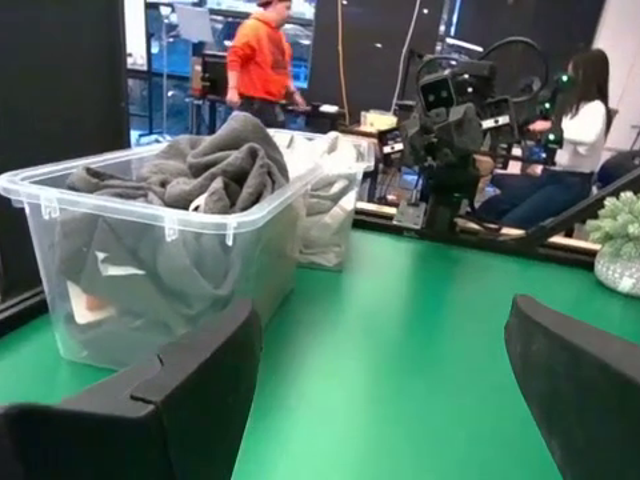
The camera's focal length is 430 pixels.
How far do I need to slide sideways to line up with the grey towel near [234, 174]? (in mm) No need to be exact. Something like 107 mm left.
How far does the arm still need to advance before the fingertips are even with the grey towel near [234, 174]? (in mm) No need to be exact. Roughly 280 mm ahead of the tips.
